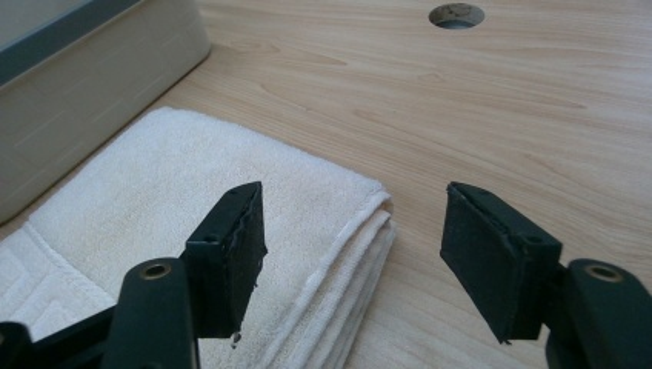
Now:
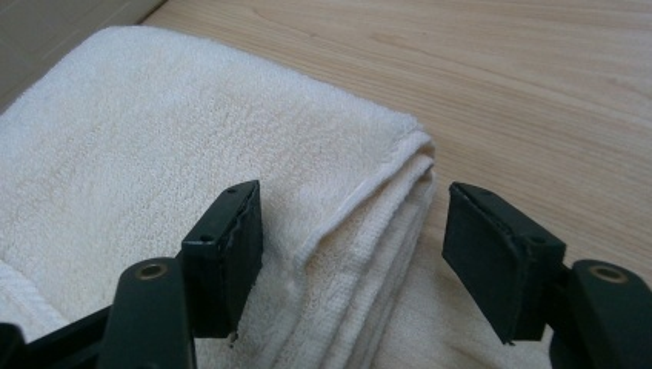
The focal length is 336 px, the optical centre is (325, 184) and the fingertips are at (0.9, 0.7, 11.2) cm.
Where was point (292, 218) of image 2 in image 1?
[296, 249]
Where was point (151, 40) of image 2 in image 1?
[196, 124]
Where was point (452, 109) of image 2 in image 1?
[413, 173]
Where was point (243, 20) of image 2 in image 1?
[253, 94]
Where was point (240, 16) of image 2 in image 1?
[251, 89]
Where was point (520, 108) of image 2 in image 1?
[462, 174]
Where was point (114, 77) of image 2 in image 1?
[170, 150]
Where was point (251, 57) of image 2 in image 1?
[267, 139]
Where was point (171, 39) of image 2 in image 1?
[210, 123]
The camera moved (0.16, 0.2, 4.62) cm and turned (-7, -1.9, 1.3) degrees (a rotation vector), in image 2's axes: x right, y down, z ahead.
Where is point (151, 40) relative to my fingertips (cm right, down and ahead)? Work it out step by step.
Match in image 1: (196, 124)
Lens distortion: small
Corrected for the turn = (196, 124) rotated by (7, 1.9, -1.3) degrees = (203, 84)
Disparity in x = 203 - 151 = 52 px
Pixels from centre = 203 - 325 = -122 px
Depth = (focal length * move right - pixels from centre * move ahead) / disparity = (336 * 0.16 - (-122) * 4.62) / 52 = (53.76 - (-563.64)) / 52 = 617.4 / 52 = 11.9 cm
Right of the camera = (x - centre x) * depth / focal length = (151 - 325) * 11.9 / 336 = -6.2 cm
Down from the camera = (y - centre y) * depth / focal length = (40 - 184) * 11.9 / 336 = -5.1 cm
From the fingertips = (right, down, depth) - fingertips = (-6.2, -5.1, 11.9) - (0.9, 0.7, 11.2) = (-7.1, -5.8, 0.7) cm
Would closing now pinch that exact spot? no
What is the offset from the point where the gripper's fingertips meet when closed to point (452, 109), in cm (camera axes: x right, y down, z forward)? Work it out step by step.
Match in image 1: (413, 173)
Lens distortion: small
Corrected for the turn = (413, 173) rotated by (7, 1.9, -1.3) degrees = (425, 129)
Disparity in x = 425 - 452 = -27 px
Pixels from centre = 425 - 325 = 100 px
Depth = (focal length * move right - pixels from centre * move ahead) / disparity = (336 * 0.16 - 100 * 4.62) / (-27) = (53.76 - 462) / (-27) = -408.24 / (-27) = 15.1 cm
Right of the camera = (x - centre x) * depth / focal length = (452 - 325) * 15.1 / 336 = 5.7 cm
Down from the camera = (y - centre y) * depth / focal length = (109 - 184) * 15.1 / 336 = -3.4 cm
From the fingertips = (right, down, depth) - fingertips = (5.7, -3.4, 15.1) - (0.9, 0.7, 11.2) = (4.8, -4.1, 3.9) cm
Would closing now pinch that exact spot? no
